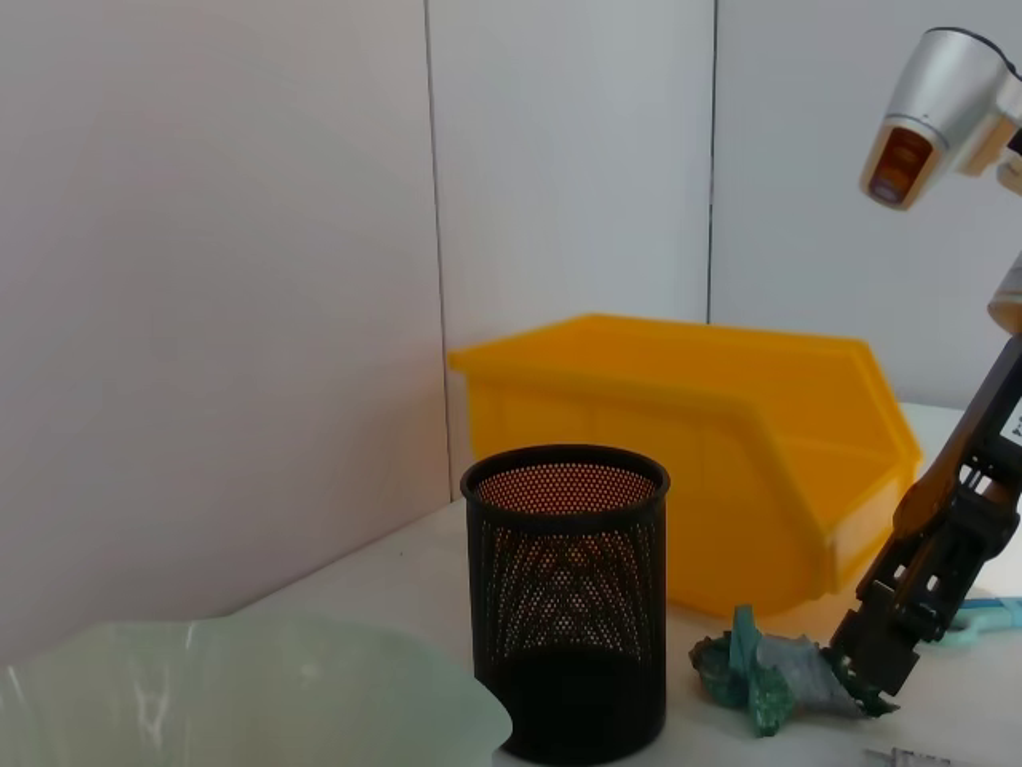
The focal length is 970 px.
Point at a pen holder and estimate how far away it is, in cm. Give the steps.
Pixel: (566, 518)
Edges: (471, 605), (665, 605)
Size in pixels = 665 - 471 = 194 px
Real size ~ 7.6 cm
Distance from the camera = focal length * real size / size in pixels = 970 * 7.6 / 194 = 38.0 cm
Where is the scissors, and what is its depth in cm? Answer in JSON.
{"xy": [981, 615], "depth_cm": 46.3}
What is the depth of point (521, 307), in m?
0.692
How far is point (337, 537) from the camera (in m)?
0.565
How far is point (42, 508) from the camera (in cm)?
41.5
